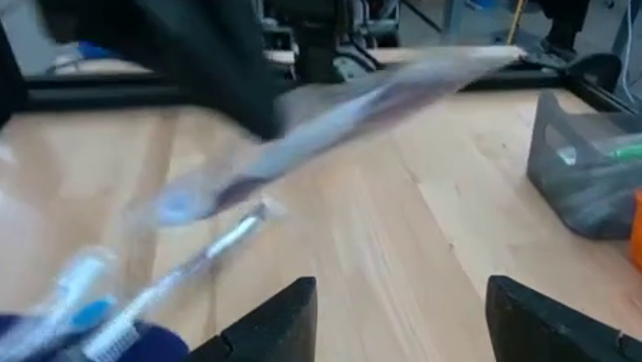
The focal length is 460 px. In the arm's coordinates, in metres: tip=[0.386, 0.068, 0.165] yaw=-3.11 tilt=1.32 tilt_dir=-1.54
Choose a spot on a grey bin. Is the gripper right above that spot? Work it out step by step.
Grey bin: at (586, 191)
Where the gripper would land: below the picture
Offset right in the picture ~ 0.184 m
Offset up in the picture ~ 0.249 m
Picture right, in the arm's axes = (cos(yaw), sin(yaw)) = (cos(-3.11), sin(-3.11)) = (-1.000, -0.032)
Picture up, in the arm's axes = (-sin(yaw), cos(yaw)) = (0.032, -1.000)
Move = offset right * picture right + offset up * picture up = 0.184 * (-1.000, -0.032) + 0.249 * (0.032, -1.000) = (-0.176, -0.255) m
Goal = tip + move = (0.386, 0.068) + (-0.176, -0.255) = (0.210, -0.187) m
Distance to move = sqrt((-0.176)**2 + (-0.255)**2) = 0.310 m
Lined up (within 0.02 m)? 0.310 >= 0.02, so no
